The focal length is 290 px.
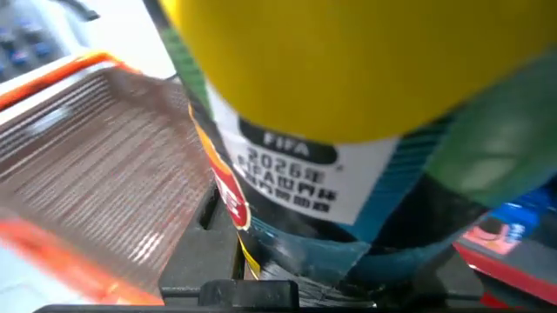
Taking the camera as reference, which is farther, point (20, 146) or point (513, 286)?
point (513, 286)

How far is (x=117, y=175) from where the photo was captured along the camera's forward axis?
0.52 metres

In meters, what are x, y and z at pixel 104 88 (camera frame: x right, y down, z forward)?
(-0.381, -0.159, 0.626)

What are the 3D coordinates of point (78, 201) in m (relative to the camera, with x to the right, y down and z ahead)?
(-0.339, 0.069, 0.487)

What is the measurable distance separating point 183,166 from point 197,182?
5.0cm

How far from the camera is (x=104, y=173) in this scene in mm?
520

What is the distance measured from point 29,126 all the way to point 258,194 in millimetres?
668

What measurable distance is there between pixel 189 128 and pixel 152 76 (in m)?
0.14

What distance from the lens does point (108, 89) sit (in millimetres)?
634

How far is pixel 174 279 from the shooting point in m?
0.07

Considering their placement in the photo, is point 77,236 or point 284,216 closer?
point 284,216

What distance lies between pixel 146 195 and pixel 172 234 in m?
0.10

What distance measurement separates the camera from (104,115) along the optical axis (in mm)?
601

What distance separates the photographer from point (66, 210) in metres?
0.48

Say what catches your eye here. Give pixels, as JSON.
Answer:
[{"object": "tall chip can", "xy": [349, 130]}]

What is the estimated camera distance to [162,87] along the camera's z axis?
0.62 meters

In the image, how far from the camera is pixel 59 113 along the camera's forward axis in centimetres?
56.8

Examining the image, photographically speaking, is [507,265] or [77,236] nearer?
[77,236]
